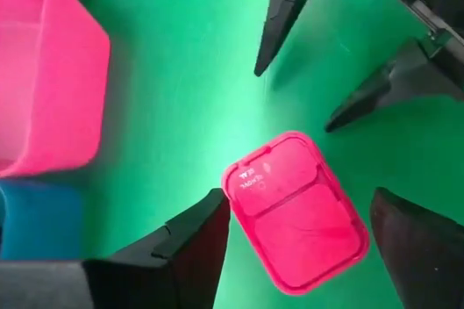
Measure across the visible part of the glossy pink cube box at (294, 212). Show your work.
Actual size ≈ 6.6 cm
Endpoints: (257, 150), (333, 276)
Size in the image = √((333 − 257)² + (276 − 150)²) = 147 px
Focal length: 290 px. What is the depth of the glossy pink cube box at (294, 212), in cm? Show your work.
Distance from the camera = focal length × actual size / size in the image = 290 × 6.6 / 147 = 13.0 cm
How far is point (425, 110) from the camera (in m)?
0.207
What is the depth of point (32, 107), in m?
0.147
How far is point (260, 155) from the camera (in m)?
0.130
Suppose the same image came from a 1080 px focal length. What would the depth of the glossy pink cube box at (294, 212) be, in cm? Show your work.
Distance from the camera = focal length × actual size / size in the image = 1080 × 6.6 / 147 = 48.5 cm
